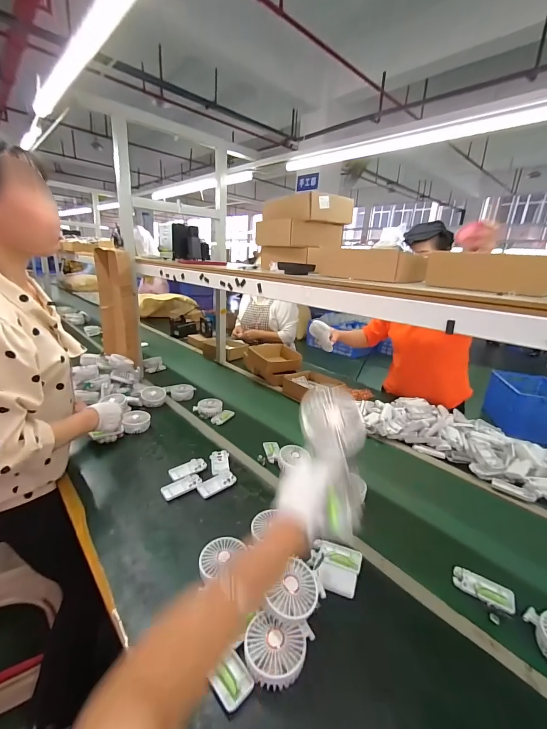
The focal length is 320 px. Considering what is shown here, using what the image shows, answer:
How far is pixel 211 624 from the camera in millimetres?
342

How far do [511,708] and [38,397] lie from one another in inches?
35.85

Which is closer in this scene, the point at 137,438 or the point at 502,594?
the point at 502,594

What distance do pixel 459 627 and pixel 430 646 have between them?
0.08m

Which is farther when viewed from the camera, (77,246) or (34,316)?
(77,246)

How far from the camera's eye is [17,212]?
60.2 cm

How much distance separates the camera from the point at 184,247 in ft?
4.40

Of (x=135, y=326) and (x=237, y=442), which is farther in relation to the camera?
(x=135, y=326)

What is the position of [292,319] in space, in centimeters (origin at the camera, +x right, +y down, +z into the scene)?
(12.6, -29.2, 207.2)

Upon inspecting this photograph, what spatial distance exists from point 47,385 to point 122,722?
0.62 meters

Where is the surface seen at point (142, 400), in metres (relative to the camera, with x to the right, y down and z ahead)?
(-0.486, 0.133, 1.177)

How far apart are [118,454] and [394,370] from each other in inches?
43.57

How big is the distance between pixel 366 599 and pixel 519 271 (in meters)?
0.71

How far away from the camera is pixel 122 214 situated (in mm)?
1201

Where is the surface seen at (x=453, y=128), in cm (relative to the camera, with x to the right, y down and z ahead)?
(54.4, -71.6, 96.2)

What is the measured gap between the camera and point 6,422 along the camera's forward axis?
59.3 centimetres

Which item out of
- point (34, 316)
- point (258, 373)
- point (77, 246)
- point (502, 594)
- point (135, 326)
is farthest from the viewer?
point (77, 246)

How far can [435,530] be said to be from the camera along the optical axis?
71.9 cm

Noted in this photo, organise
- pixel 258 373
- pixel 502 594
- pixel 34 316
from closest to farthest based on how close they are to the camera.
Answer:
pixel 502 594 → pixel 34 316 → pixel 258 373

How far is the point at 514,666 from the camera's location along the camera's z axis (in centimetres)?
48.0

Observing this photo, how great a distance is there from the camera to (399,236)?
0.83 m

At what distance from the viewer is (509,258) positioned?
67.7 cm

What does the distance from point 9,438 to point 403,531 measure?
0.82m
